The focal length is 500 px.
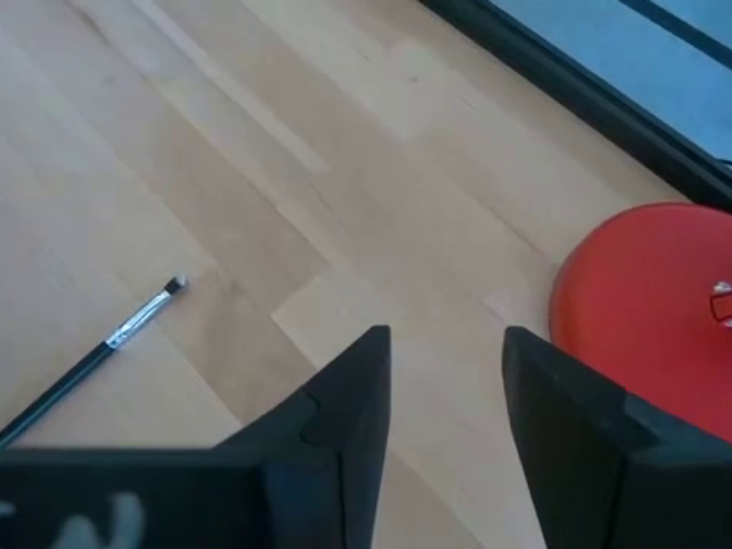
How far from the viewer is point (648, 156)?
30.8 centimetres

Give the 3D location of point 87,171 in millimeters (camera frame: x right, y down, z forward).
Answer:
(-179, -66, 335)

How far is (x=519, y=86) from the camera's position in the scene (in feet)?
1.124

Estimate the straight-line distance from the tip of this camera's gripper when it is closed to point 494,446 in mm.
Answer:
172

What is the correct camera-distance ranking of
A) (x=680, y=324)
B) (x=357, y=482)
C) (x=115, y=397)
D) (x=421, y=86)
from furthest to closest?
1. (x=421, y=86)
2. (x=115, y=397)
3. (x=680, y=324)
4. (x=357, y=482)

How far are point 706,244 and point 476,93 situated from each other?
177 mm

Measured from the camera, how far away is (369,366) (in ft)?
0.271

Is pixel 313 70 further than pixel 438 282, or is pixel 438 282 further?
pixel 313 70

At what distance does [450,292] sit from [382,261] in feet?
0.147

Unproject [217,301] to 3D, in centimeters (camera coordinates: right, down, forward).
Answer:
(-8.5, 1.6, 29.6)

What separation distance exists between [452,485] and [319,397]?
207 millimetres

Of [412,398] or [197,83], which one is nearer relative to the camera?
[412,398]

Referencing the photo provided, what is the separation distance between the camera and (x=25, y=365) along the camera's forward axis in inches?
11.36

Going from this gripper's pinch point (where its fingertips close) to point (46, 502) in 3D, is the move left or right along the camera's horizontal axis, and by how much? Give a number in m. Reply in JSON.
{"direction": "left", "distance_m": 0.042}

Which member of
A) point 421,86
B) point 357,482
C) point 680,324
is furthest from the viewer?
point 421,86

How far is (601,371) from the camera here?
242 millimetres

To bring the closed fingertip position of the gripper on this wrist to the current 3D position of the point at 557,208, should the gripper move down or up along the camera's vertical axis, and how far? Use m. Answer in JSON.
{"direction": "up", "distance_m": 0.061}

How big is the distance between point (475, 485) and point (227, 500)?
0.242 meters

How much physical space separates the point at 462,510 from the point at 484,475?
0.020m

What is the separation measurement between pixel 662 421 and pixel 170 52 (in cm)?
39.9

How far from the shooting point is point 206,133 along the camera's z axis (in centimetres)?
34.2

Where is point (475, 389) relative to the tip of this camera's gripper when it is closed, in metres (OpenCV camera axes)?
(0.040, 0.044, 0.160)

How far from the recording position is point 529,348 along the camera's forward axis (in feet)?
0.297

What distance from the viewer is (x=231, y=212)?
0.318 meters

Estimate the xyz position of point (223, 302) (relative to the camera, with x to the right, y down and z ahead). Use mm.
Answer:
(-82, 16, 296)

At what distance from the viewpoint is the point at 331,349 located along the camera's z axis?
281mm
